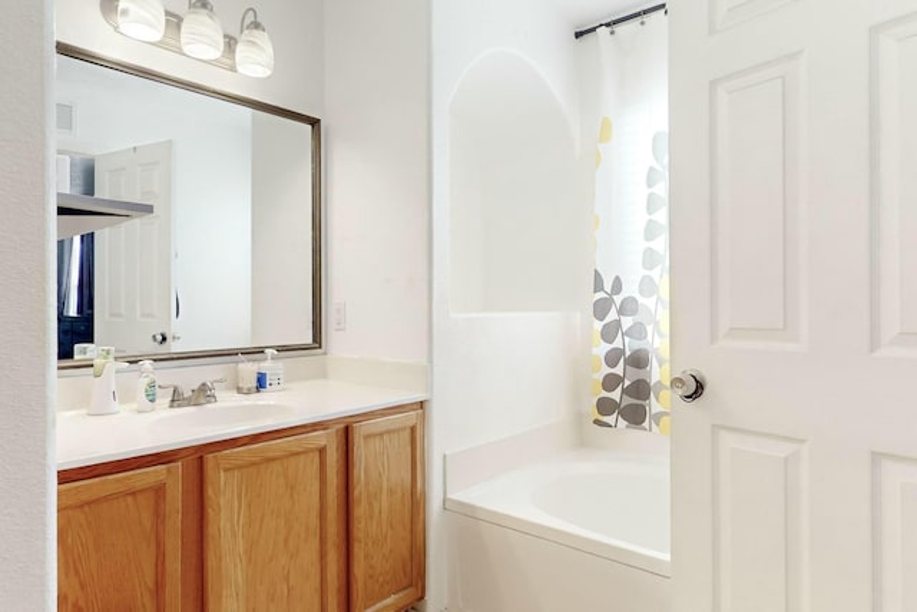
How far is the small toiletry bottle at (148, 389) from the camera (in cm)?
178.2
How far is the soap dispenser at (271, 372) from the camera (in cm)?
210.5
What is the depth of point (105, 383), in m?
1.692
